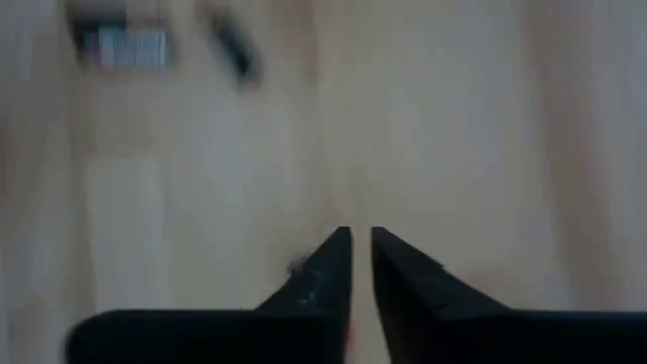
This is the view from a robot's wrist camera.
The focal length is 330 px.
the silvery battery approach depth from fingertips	9 centimeters.
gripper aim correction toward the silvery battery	Left 11 centimeters, up 6 centimeters.
